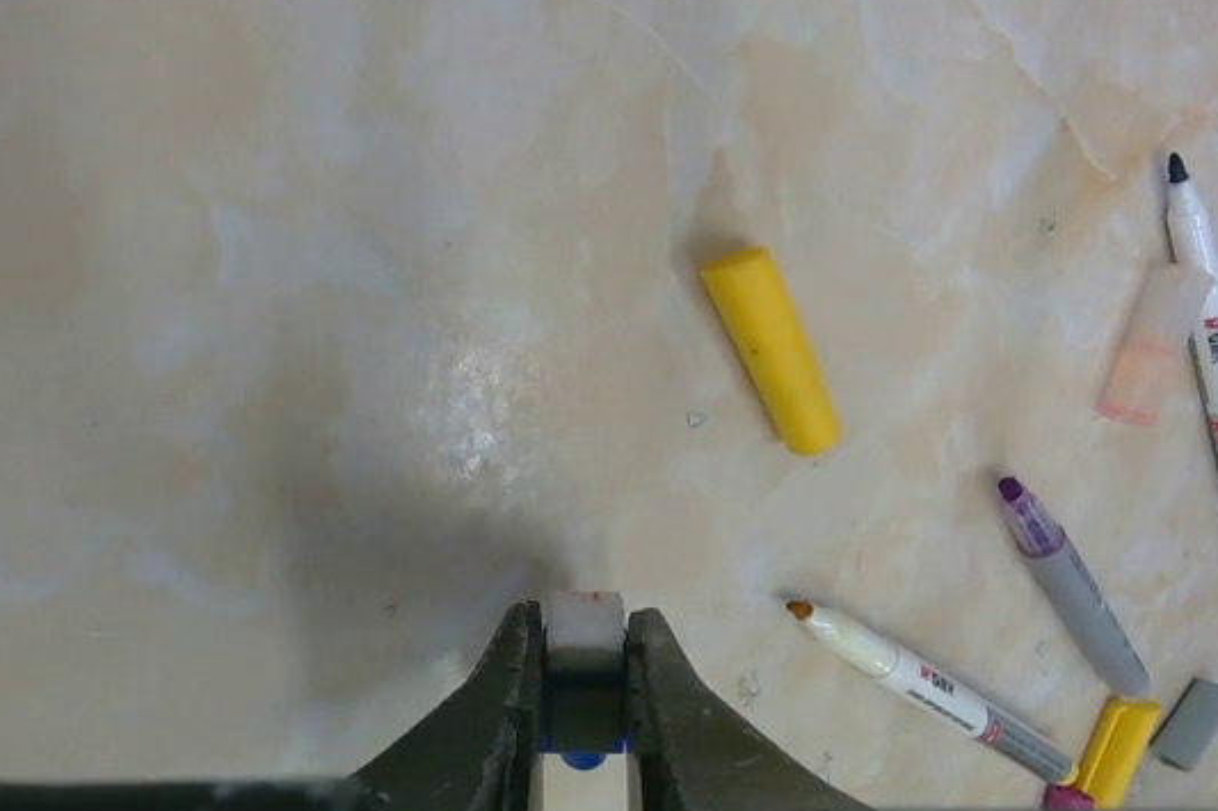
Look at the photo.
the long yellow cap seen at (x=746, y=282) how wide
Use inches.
Approximately 0.5 in
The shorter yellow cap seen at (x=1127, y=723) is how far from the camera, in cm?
Approximately 26.4 cm
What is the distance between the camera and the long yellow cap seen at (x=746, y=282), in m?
Approximately 0.149 m
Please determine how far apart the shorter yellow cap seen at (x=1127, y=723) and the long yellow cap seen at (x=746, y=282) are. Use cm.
Approximately 20.3 cm
